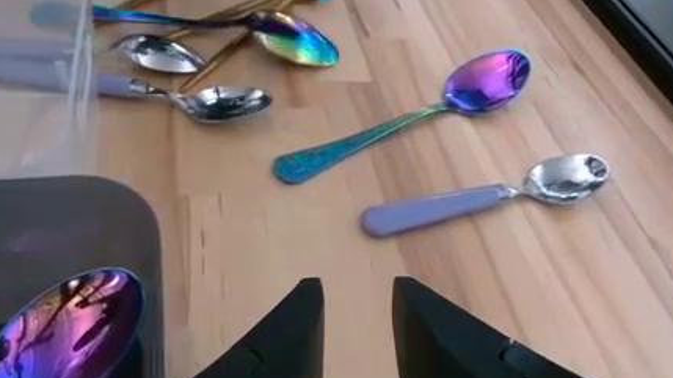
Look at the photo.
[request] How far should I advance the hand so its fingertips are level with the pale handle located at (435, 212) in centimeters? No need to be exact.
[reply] 17 centimetres.
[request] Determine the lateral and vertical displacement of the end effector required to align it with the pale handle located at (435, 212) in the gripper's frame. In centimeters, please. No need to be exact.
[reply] 6 centimetres right, 4 centimetres down.
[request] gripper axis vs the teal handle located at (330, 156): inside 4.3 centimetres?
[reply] Yes.
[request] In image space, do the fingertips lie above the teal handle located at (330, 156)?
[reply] No.
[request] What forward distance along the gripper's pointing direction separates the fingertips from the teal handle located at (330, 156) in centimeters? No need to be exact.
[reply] 19 centimetres.
